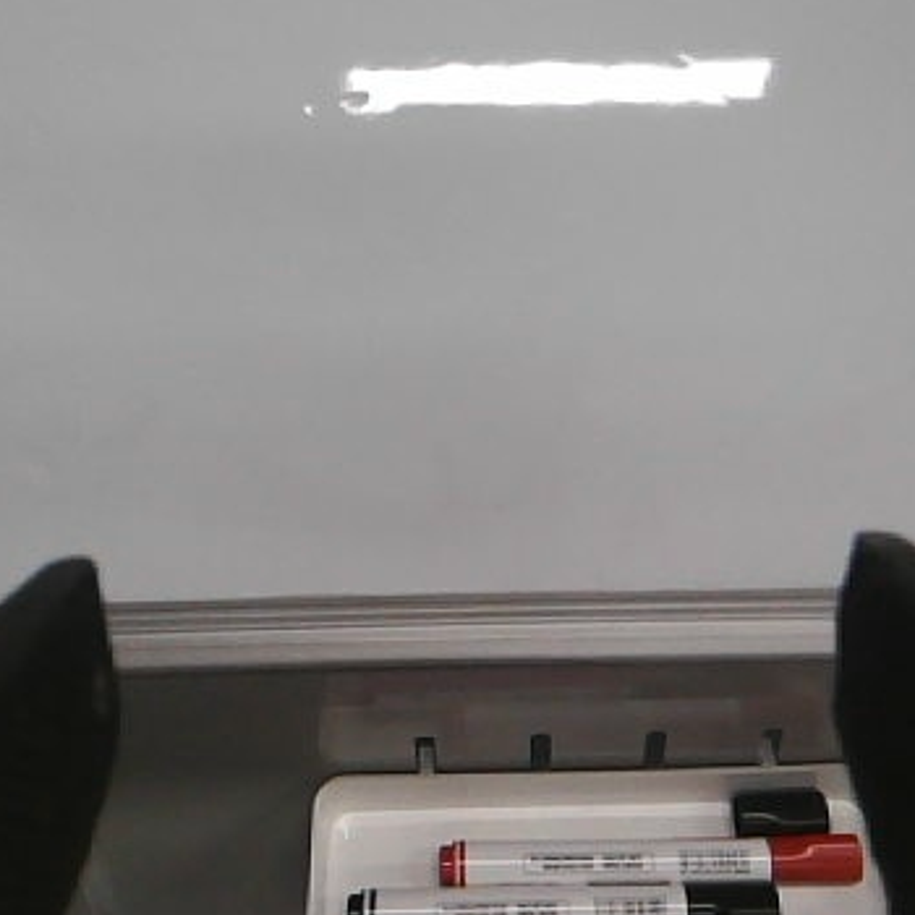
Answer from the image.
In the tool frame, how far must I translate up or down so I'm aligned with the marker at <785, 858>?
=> It's 0.261 meters down in the gripper's frame.
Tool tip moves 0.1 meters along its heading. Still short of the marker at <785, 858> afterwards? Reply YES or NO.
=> YES
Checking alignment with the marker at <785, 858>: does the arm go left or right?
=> From what I can see, right.
